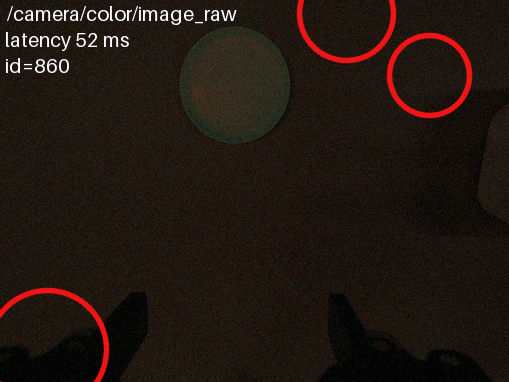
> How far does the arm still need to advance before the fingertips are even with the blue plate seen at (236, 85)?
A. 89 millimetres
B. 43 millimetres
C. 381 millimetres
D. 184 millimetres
C. 381 millimetres
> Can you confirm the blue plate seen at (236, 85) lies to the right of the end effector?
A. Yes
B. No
B. No
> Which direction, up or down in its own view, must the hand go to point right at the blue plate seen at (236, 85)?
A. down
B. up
B. up
